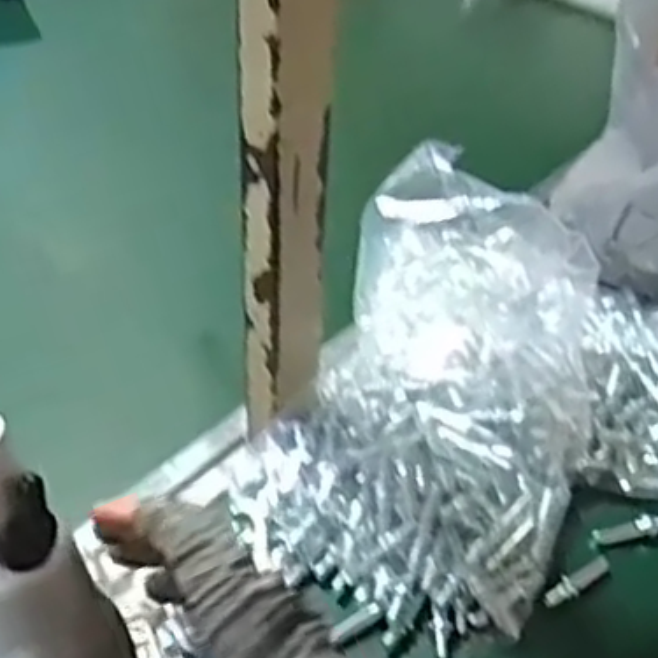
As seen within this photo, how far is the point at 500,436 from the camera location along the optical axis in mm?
637

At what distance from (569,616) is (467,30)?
2.412 feet

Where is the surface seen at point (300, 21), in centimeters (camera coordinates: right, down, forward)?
(-1.2, -13.5, 46.8)

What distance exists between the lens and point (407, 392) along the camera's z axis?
0.658 meters

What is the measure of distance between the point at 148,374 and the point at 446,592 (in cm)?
32.1

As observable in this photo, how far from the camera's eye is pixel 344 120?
1232 millimetres

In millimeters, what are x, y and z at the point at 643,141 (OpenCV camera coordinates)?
(221, -132, 729)

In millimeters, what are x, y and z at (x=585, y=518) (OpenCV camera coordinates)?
(159, 117, 645)

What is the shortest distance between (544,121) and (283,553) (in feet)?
2.070

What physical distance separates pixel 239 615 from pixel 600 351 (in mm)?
366

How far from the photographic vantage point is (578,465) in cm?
64.8

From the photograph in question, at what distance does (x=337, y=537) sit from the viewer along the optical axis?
0.607 m

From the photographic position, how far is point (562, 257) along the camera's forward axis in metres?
0.652

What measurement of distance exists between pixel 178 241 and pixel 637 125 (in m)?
0.377

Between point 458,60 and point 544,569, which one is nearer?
point 544,569

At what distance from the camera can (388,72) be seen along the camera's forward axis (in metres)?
1.213

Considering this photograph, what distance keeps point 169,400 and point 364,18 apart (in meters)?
0.627

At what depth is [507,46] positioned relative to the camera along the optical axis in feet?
3.653

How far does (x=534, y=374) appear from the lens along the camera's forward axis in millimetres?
679

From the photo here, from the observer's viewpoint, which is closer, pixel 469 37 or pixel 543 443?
pixel 543 443

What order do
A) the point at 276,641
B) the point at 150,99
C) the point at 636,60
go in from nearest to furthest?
1. the point at 276,641
2. the point at 636,60
3. the point at 150,99

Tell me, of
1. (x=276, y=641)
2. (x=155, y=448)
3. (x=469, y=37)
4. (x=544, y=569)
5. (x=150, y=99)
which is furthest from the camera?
(x=469, y=37)

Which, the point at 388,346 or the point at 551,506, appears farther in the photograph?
the point at 388,346
